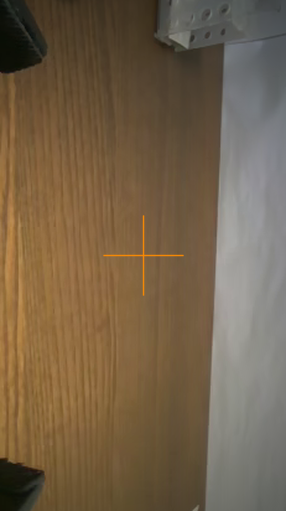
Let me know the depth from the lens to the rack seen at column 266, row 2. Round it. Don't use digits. Forty-one centimetres
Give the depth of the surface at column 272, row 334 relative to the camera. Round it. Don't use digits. Sixty centimetres
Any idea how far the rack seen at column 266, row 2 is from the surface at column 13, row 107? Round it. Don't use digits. Twenty-nine centimetres
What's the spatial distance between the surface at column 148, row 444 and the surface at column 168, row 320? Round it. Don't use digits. Sixteen centimetres
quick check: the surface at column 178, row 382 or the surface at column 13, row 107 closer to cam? The surface at column 13, row 107
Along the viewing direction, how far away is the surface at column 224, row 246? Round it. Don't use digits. Sixty-three centimetres
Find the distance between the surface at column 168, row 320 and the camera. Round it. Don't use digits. Fifty-three centimetres
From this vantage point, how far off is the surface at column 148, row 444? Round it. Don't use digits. Fifty-two centimetres
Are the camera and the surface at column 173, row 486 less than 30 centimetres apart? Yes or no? No
